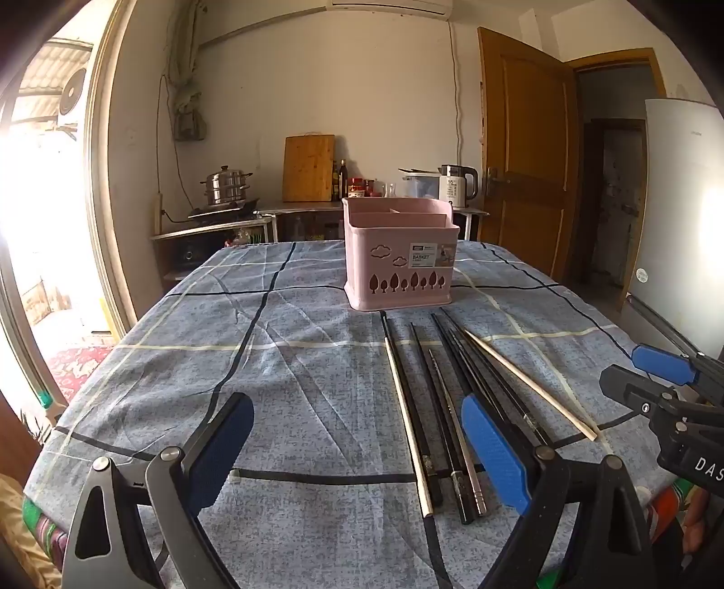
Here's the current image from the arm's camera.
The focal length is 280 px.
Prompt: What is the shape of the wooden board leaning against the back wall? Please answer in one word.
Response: Rectangular

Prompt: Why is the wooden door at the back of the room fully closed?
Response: The wooden door is not closed; it is standing open.

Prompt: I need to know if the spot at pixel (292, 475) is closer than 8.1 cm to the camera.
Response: no

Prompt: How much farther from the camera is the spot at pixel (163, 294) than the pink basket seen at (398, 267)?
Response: 99.9 cm

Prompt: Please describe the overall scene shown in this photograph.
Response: The photograph shows a domestic room with a cloth-covered table in the foreground, on which a pink plastic container stands behind a group of chopsticks and other slender sticks. Behind the table, a counter along the wall holds cookware, bottles and a kettle, with a bright opening on the left and an open wooden door on the right. Black gripper parts with blue pads are visible in the foreground.

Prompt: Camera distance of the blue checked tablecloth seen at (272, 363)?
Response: 26.5 cm

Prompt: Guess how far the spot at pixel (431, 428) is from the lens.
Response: 19.7 cm

